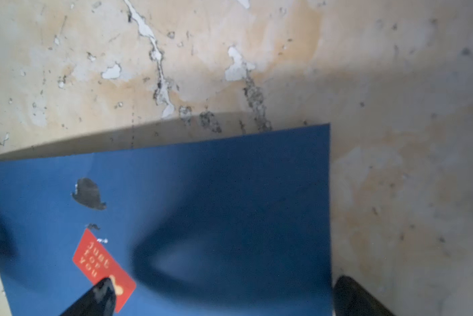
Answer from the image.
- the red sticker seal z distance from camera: 123 mm
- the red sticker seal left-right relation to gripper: Left
